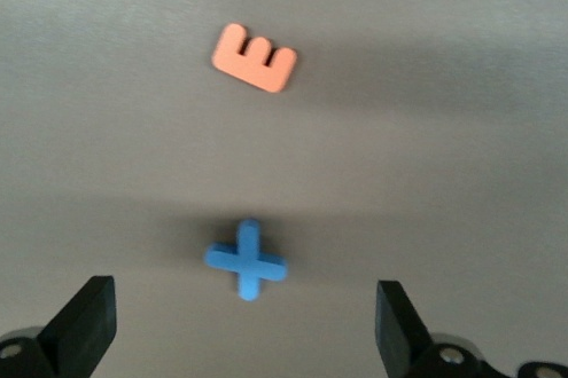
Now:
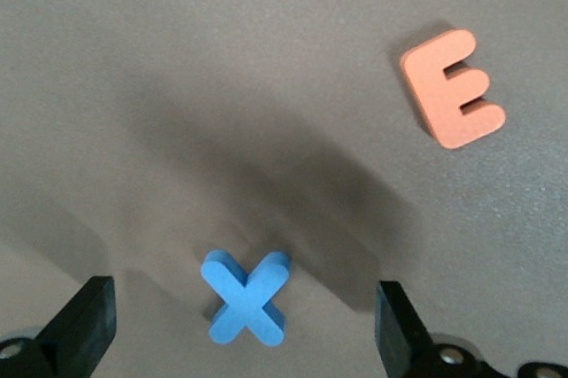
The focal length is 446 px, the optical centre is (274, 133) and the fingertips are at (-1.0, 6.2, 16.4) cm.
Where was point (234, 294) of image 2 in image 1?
[236, 263]
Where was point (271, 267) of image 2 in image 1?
[245, 231]
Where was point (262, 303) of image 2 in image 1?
[256, 257]
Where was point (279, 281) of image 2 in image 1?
[256, 236]
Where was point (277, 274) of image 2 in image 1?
[251, 233]
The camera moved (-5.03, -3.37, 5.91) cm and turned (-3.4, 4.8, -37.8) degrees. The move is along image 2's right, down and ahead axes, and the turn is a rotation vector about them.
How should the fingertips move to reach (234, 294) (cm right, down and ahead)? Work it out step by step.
In image 1: (236, 263)
Lens distortion: small
Without the rotation = (236, 263) rotated by (3.4, -4.8, 37.8) degrees = (137, 176)
Disparity in y = 176 - 294 = -118 px
Pixels from centre = 176 - 133 = 43 px
Depth = (focal length * move down - pixels from centre * move ahead) / disparity = (446 * (-3.37) - 43 * 5.91) / (-118) = (-1503.02 - 254.13) / (-118) = -1757.15 / (-118) = 14.9 cm
Right of the camera = (x - centre x) * depth / focal length = (234 - 274) * 14.9 / 446 = -1.3 cm
Down from the camera = (y - centre y) * depth / focal length = (294 - 133) * 14.9 / 446 = 5.4 cm
From the fingertips = (right, down, depth) - fingertips = (-1.3, 5.4, 14.9) - (-1.0, 6.2, 16.4) = (-0.3, -0.8, -1.5) cm
Would the fingertips close on that exact spot? yes
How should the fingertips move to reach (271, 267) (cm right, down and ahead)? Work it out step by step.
In image 1: (245, 231)
Lens distortion: small
Without the rotation = (245, 231) rotated by (3.4, -4.8, 37.8) degrees = (164, 156)
Disparity in y = 156 - 267 = -111 px
Pixels from centre = 156 - 133 = 23 px
Depth = (focal length * move down - pixels from centre * move ahead) / disparity = (446 * (-3.37) - 23 * 5.91) / (-111) = (-1503.02 - 135.93) / (-111) = -1638.95 / (-111) = 14.8 cm
Right of the camera = (x - centre x) * depth / focal length = (271 - 274) * 14.8 / 446 = -0.1 cm
Down from the camera = (y - centre y) * depth / focal length = (267 - 133) * 14.8 / 446 = 4.4 cm
From the fingertips = (right, down, depth) - fingertips = (-0.1, 4.4, 14.8) - (-1.0, 6.2, 16.4) = (0.9, -1.8, -1.6) cm
Would the fingertips close on that exact spot? no
